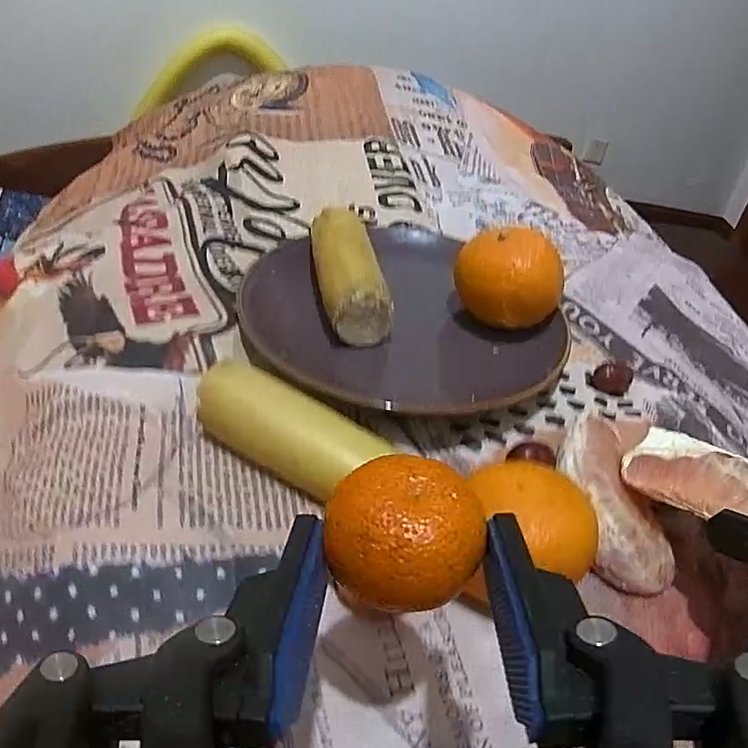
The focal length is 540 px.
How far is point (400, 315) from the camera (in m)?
0.324
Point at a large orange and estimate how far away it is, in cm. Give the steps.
Location: (405, 522)
Edge pixels: (324, 532), (484, 532)
Span in the image = 484 − 324 = 160 px
Actual span ≈ 3.5 cm
Depth = focal length × actual span / span in the image = 540 × 3.5 / 160 = 11.8 cm
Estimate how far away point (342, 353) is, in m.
0.289
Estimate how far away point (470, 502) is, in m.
0.118
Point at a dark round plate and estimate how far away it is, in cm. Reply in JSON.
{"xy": [439, 361], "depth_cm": 29.8}
